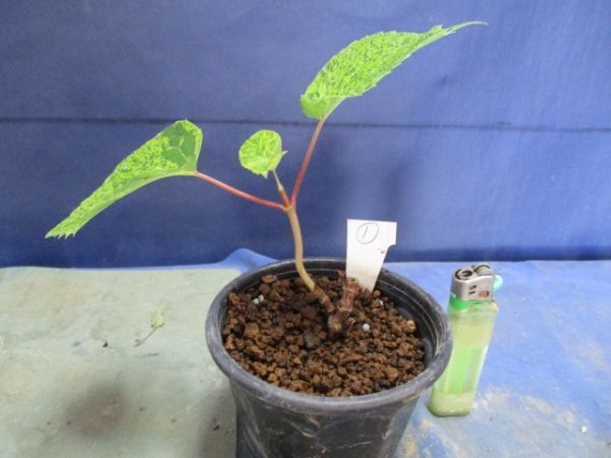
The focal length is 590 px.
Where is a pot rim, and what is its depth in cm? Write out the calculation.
Location: (322, 400)
Edge pixels: (206, 339), (446, 363)
Size in the image = √((446 - 206)² + (363 - 339)²) = 241 px
Real size ≈ 10.3 cm
Distance = focal length · real size / size in the image = 590 · 10.3 / 241 = 25.2 cm
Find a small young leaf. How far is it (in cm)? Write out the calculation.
Location: (365, 67)
Edge pixels: (301, 104), (483, 22)
Size in the image = √((483 - 301)² + (104 - 22)²) = 200 px
Real size ≈ 8.6 cm
Distance = focal length · real size / size in the image = 590 · 8.6 / 200 = 25.4 cm
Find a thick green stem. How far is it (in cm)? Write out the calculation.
Location: (299, 249)
Edge pixels: (274, 170), (329, 313)
Size in the image = √((329 - 274)² + (313 - 170)²) = 153 px
Real size ≈ 7.8 cm
Distance = focal length · real size / size in the image = 590 · 7.8 / 153 = 30.1 cm
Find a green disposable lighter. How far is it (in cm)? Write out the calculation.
Location: (467, 339)
Edge pixels: (451, 414), (482, 264)
Size in the image = √((482 - 451)² + (414 - 264)²) = 153 px
Real size ≈ 8.7 cm
Distance = focal length · real size / size in the image = 590 · 8.7 / 153 = 33.5 cm
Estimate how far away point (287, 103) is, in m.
0.436
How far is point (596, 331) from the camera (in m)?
0.437
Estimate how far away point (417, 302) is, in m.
0.309
